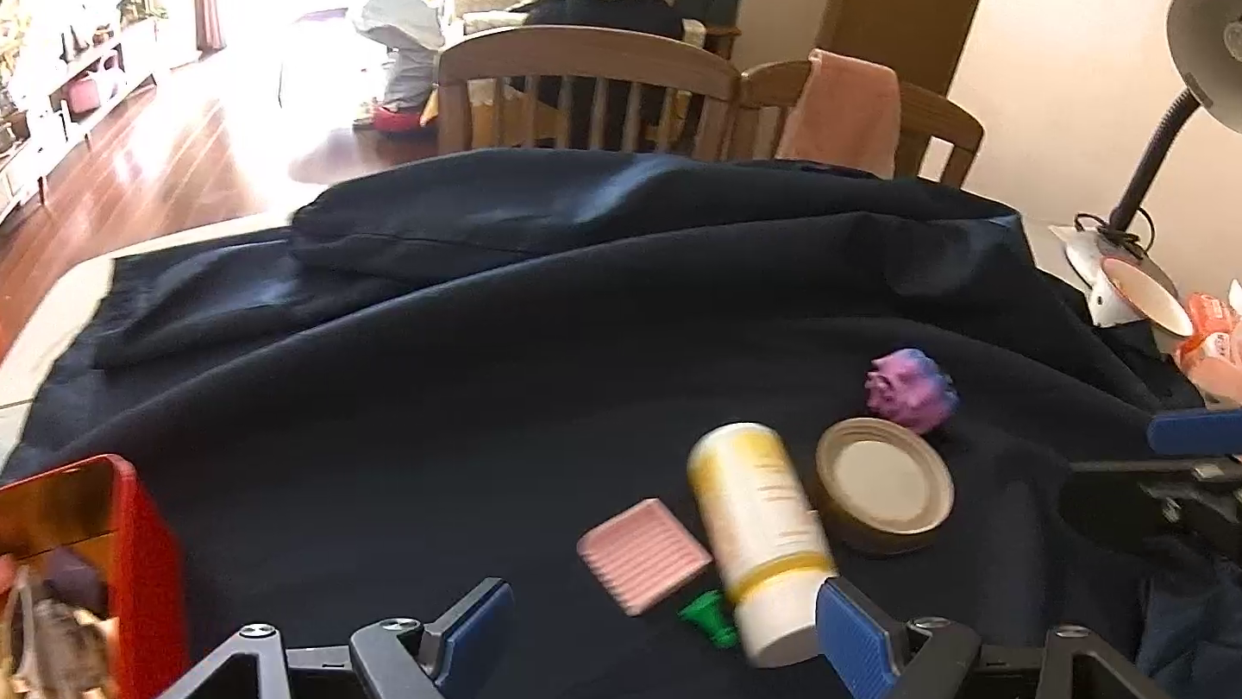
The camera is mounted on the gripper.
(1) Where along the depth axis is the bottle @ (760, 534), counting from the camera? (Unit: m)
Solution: around 0.264 m
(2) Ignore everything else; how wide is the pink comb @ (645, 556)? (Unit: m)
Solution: around 0.047 m
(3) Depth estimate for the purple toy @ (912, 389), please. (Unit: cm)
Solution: around 34.3 cm
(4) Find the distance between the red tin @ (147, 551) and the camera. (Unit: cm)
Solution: around 20.8 cm
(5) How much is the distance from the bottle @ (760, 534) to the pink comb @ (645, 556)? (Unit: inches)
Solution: around 2.2 in
